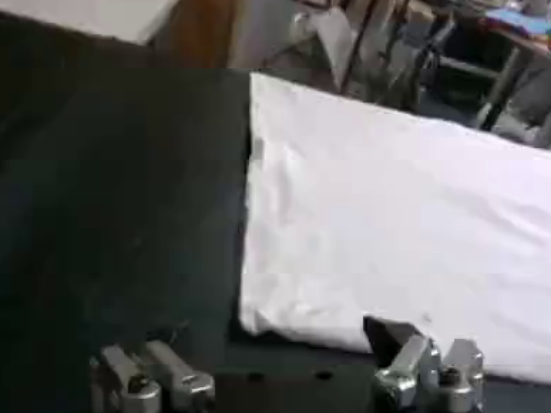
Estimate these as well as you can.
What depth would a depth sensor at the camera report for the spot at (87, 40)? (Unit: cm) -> 57.4 centimetres
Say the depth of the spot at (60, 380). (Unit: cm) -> 21.0 centimetres
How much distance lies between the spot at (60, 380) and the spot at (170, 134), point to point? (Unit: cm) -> 26.6 centimetres
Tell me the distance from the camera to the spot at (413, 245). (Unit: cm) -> 38.2 centimetres
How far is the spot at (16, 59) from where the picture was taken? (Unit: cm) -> 47.9 centimetres
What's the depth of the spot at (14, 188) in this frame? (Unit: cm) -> 31.3 centimetres
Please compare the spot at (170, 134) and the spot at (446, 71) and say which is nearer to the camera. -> the spot at (170, 134)
